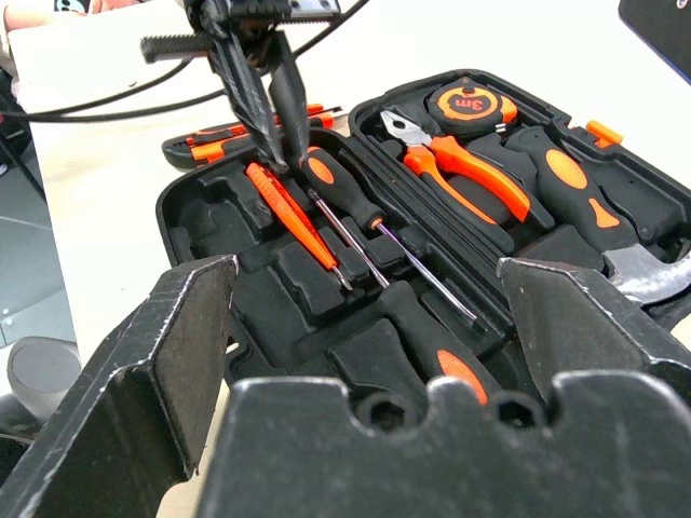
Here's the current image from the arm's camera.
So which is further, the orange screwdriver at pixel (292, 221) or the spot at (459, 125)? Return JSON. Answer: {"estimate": "spot at (459, 125)"}
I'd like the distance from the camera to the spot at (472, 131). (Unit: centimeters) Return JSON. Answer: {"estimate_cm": 30.7}
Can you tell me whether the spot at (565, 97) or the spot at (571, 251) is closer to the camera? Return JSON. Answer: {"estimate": "spot at (571, 251)"}
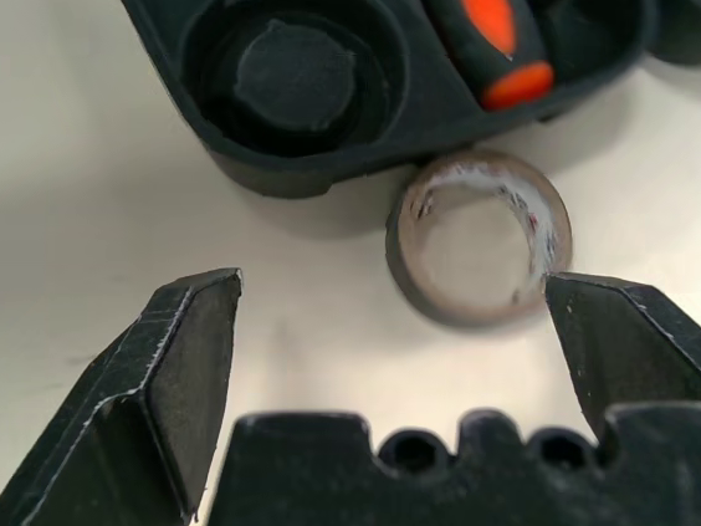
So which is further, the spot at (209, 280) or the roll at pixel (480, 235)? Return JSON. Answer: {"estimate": "roll at pixel (480, 235)"}
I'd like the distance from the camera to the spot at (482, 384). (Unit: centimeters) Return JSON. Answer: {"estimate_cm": 13.2}
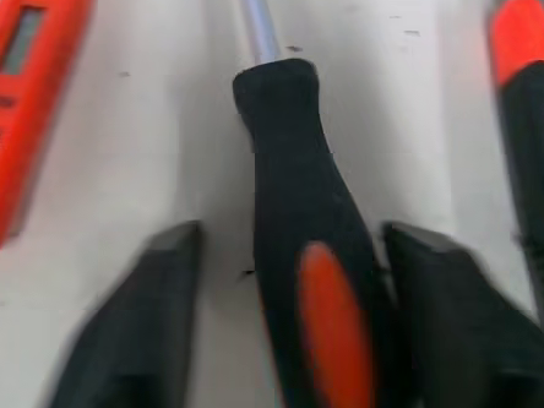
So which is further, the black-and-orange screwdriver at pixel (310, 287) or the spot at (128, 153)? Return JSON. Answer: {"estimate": "spot at (128, 153)"}
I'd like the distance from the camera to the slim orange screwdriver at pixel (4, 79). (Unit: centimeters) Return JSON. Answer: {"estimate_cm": 10.1}
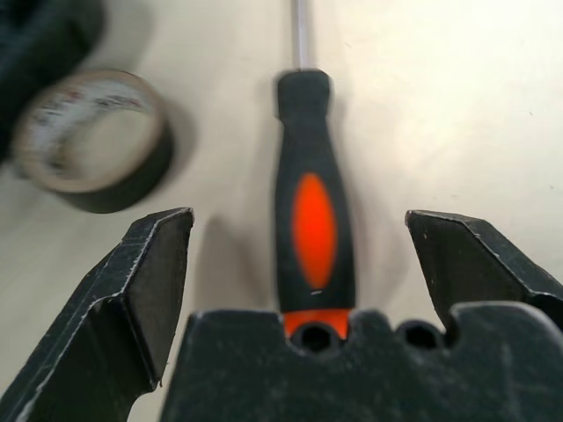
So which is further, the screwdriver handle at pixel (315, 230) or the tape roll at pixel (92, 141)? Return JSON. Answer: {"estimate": "tape roll"}
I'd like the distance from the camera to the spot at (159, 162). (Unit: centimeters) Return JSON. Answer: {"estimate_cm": 12.0}
